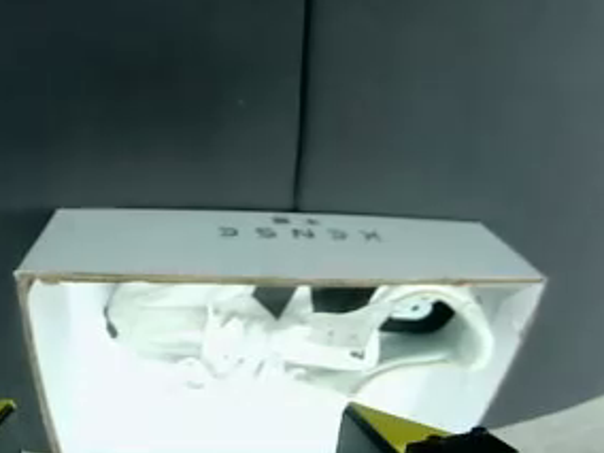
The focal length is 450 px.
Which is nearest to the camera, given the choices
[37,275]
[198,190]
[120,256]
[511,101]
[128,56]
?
[37,275]

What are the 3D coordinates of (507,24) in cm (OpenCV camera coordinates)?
(18.9, -17.2, 33.6)

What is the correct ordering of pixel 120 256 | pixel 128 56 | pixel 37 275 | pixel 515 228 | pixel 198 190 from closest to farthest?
1. pixel 37 275
2. pixel 120 256
3. pixel 128 56
4. pixel 198 190
5. pixel 515 228

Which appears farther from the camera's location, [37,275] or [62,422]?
[62,422]

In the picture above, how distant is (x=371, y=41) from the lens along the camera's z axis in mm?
318

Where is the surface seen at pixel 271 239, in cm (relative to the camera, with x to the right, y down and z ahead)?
(-2.1, 0.9, 30.7)

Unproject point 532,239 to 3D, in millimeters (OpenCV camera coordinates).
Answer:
(247, 10, 431)

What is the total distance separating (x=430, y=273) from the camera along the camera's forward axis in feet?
0.966

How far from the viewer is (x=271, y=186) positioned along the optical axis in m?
0.344

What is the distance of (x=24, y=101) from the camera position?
272 mm

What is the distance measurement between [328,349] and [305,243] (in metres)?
0.074

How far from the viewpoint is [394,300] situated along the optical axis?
29.1 cm

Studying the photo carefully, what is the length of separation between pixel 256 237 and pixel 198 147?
7.9 centimetres

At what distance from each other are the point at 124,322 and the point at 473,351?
262 mm

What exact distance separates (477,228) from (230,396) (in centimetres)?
28.3

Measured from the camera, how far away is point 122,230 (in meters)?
0.292

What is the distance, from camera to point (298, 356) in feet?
0.958

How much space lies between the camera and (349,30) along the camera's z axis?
31.1 cm

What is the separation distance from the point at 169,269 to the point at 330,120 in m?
0.167

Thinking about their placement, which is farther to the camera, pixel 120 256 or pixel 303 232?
pixel 303 232

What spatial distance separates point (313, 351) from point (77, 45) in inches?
10.54

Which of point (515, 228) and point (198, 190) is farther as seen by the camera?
point (515, 228)

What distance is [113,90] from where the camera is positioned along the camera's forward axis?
0.943 feet
